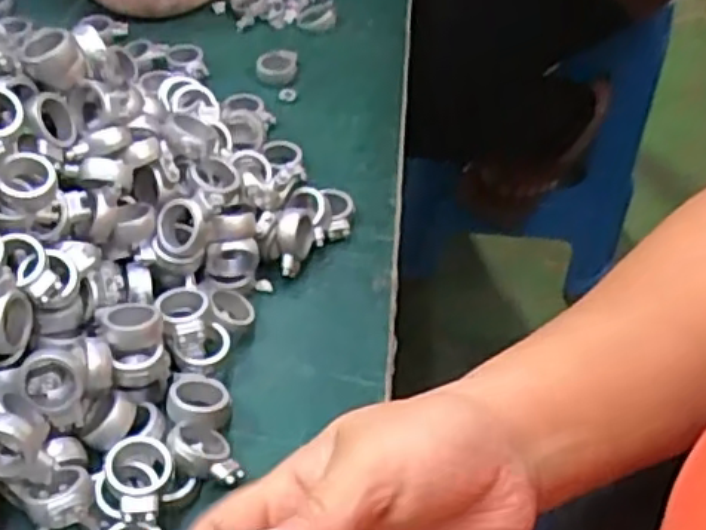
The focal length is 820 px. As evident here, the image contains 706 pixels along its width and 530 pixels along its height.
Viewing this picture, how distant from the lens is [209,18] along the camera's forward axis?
60.5cm

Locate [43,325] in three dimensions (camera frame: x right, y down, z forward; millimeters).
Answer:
(-135, 26, 342)

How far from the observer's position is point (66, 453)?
311 millimetres

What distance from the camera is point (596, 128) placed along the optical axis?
4.020 feet

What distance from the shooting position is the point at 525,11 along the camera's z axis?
1.04m

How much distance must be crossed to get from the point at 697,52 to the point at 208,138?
160.3cm

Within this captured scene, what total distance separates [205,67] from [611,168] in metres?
0.88

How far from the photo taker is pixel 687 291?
1.057ft

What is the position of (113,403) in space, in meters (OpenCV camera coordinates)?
(-0.103, 0.059, 0.337)

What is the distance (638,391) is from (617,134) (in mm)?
1006

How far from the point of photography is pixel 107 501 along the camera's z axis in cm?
30.7

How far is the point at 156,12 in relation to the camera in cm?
59.3

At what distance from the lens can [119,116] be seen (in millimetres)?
382

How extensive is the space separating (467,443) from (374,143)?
0.28 m

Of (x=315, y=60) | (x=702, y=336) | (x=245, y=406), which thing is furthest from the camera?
(x=315, y=60)

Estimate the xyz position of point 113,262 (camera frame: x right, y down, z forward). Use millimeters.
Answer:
(-118, -1, 394)

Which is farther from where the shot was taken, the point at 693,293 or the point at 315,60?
the point at 315,60

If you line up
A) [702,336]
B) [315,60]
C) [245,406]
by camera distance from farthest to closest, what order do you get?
[315,60], [245,406], [702,336]

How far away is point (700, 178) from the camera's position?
1.68 m

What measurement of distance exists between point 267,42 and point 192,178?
0.693 ft

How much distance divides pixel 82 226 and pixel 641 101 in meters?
1.01
